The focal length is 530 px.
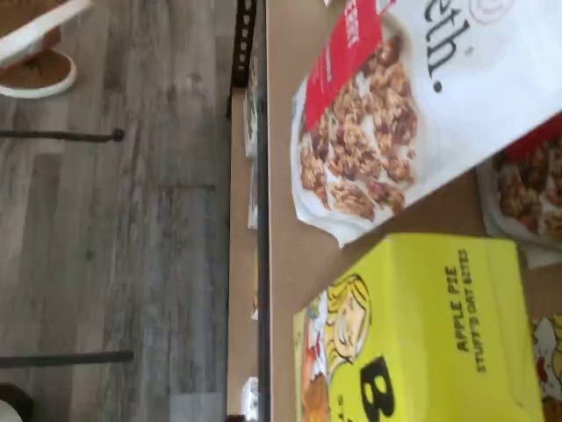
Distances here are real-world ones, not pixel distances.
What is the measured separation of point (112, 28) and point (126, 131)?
282 millimetres

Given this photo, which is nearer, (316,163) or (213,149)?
(316,163)

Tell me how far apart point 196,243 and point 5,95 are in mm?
533

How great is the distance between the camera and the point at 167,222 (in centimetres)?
109.1

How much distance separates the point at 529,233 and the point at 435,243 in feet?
0.593

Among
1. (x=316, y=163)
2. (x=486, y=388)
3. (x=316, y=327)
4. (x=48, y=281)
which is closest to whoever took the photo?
(x=486, y=388)

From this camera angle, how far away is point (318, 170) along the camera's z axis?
12.05 inches

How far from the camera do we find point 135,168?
3.695 feet

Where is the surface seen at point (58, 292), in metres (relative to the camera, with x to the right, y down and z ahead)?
(-0.435, 0.135, 1.008)

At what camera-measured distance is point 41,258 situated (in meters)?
1.027

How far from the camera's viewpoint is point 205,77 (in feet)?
4.063

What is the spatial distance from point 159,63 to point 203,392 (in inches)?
29.11

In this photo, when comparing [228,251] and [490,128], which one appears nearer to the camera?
[490,128]

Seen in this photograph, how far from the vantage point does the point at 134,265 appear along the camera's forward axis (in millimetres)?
1048

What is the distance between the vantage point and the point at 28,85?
1.127 m

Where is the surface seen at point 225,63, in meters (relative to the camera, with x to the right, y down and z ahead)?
(-0.150, -0.372, 1.262)

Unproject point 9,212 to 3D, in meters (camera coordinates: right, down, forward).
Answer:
(-0.551, -0.017, 1.053)

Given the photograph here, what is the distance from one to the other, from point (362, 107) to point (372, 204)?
56 mm

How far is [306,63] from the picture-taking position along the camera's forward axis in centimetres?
39.8

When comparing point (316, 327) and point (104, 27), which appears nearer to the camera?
point (316, 327)

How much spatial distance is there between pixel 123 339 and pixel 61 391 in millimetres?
132

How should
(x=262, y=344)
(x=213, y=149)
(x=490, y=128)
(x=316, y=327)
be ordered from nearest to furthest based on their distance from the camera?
(x=490, y=128) → (x=316, y=327) → (x=262, y=344) → (x=213, y=149)

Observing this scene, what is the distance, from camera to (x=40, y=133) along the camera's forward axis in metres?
1.127
